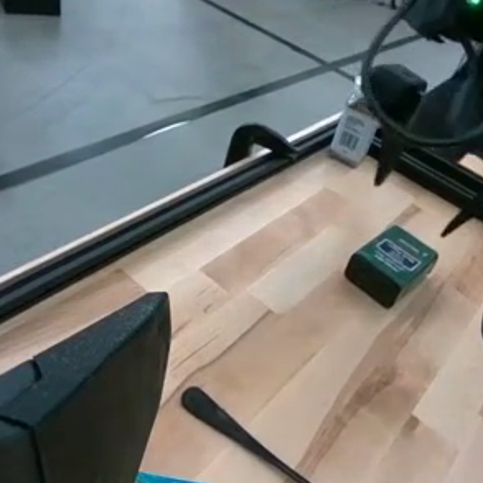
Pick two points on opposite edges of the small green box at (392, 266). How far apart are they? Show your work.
True size ~ 6.0 cm
Opposite edges: (369, 243), (412, 286)
Apparent size = sqrt((412 - 369)**2 + (286 - 243)**2) = 61 px
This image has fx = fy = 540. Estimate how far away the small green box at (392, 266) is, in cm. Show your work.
Depth = focal length * true size / apparent size = 540 * 6.0 / 61 = 53.1 cm
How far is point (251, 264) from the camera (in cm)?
51.1
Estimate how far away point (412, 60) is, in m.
3.55
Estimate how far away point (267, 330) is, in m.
0.45
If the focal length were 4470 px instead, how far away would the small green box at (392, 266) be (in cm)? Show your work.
Depth = focal length * true size / apparent size = 4470 * 6.0 / 61 = 439.7 cm
